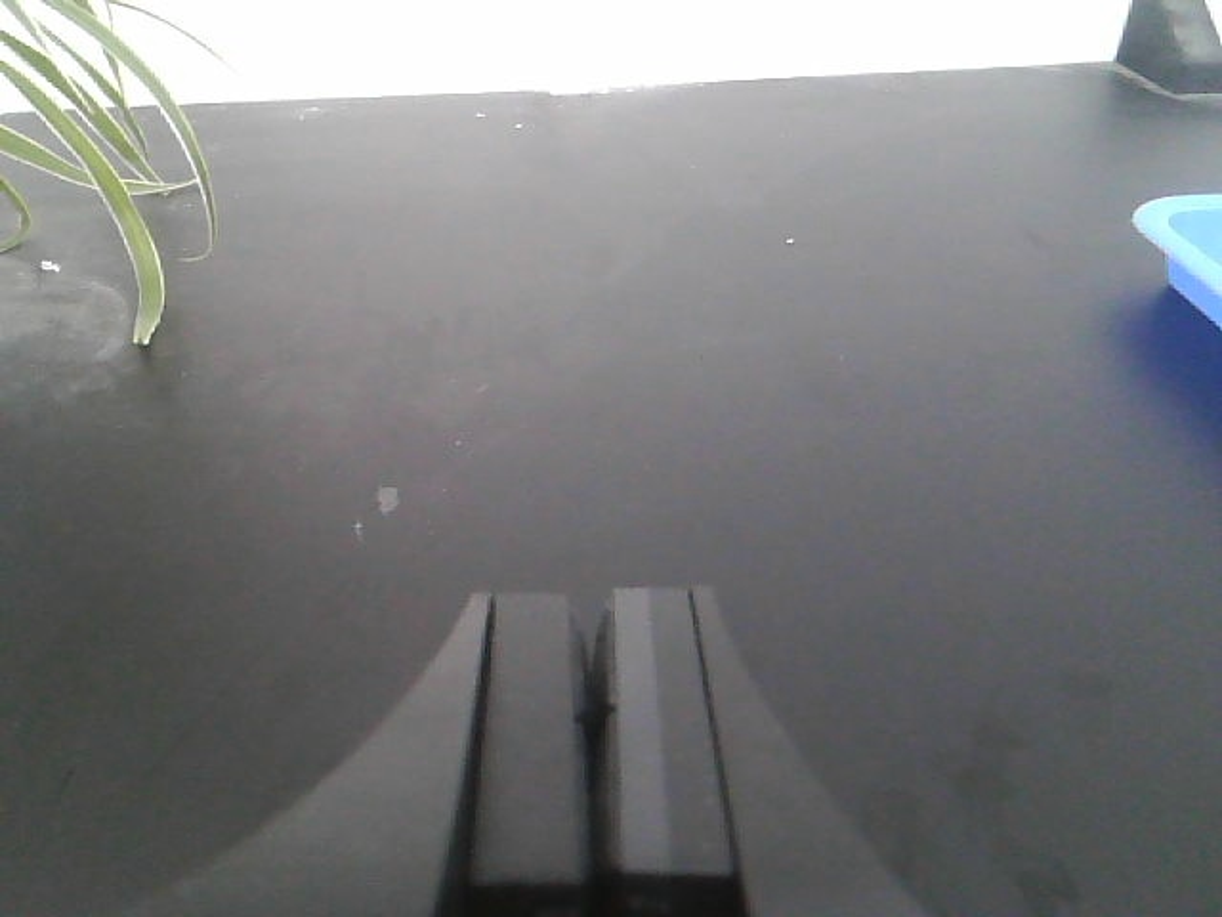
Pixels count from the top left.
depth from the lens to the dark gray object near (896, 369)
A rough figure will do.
41 cm

